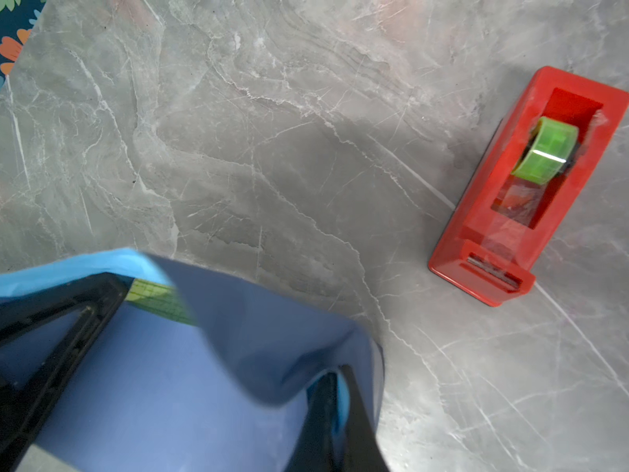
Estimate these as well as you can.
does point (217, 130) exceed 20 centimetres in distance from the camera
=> yes
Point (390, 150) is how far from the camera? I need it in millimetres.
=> 255 millimetres
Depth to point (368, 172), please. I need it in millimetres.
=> 256 millimetres
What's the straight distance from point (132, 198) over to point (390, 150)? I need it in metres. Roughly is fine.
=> 0.30 metres
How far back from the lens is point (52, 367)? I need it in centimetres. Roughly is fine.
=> 12 centimetres
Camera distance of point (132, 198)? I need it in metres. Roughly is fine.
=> 0.32 metres
